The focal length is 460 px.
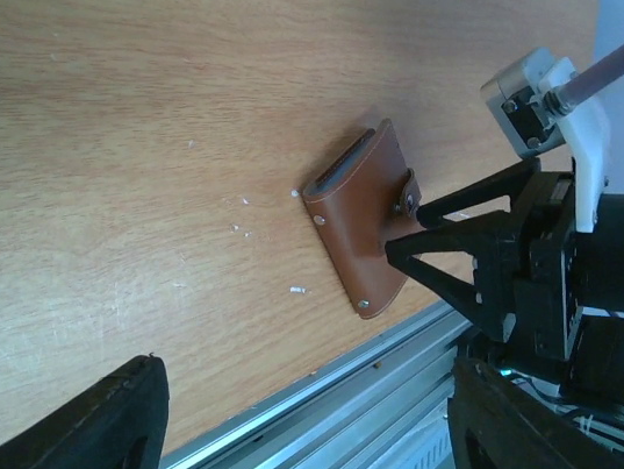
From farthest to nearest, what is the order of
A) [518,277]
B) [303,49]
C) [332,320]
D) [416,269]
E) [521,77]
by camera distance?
[332,320] > [416,269] > [303,49] > [518,277] > [521,77]

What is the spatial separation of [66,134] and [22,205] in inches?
1.13

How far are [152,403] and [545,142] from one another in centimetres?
18.4

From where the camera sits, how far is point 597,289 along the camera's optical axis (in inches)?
8.15

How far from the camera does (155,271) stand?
19.2 cm

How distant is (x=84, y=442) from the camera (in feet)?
0.210

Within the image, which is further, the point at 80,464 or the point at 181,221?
the point at 181,221

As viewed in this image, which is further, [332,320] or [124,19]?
[332,320]

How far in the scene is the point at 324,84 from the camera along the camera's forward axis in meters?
0.247

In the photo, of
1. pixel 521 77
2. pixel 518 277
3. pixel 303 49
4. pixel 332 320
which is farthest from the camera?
pixel 332 320

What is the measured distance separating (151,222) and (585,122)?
0.607ft

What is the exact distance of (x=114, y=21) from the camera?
16.2cm

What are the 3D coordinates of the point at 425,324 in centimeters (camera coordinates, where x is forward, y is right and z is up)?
(38.3, 9.5, -7.4)

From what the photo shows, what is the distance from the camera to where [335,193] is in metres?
0.244

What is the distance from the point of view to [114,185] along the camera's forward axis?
173 mm

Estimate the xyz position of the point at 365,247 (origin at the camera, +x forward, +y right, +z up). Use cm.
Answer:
(27.6, 3.2, -0.8)

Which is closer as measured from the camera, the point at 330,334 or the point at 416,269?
the point at 416,269

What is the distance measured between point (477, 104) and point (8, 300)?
36.1 cm

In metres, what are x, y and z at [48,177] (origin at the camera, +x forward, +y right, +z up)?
(0.156, -0.092, 0.020)

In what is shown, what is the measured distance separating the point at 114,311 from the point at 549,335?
189mm

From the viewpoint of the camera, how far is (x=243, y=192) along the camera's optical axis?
22.0 cm

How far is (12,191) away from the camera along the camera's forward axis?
0.149 meters
